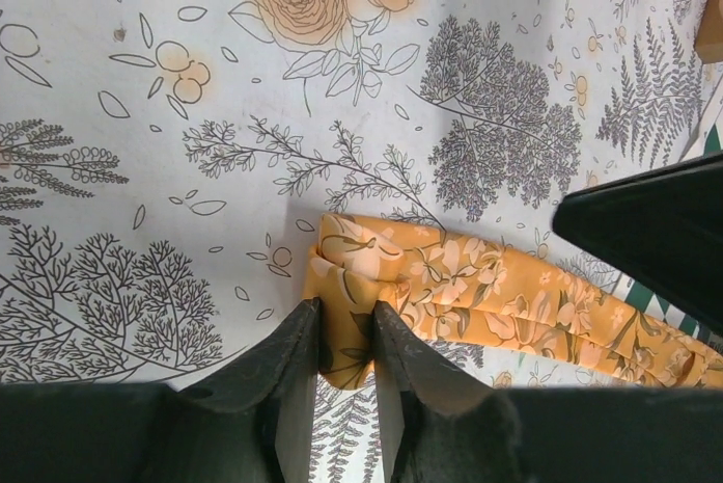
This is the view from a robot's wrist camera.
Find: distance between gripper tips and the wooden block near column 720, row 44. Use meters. About 0.36 m straight-line.
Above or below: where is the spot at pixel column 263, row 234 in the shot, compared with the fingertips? The spot at pixel column 263, row 234 appears above the fingertips in the shot.
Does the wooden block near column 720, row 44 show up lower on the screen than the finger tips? No.
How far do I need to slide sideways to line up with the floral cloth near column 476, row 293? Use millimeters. About 62 mm right, I think.
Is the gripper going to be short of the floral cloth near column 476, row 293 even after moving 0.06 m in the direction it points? No
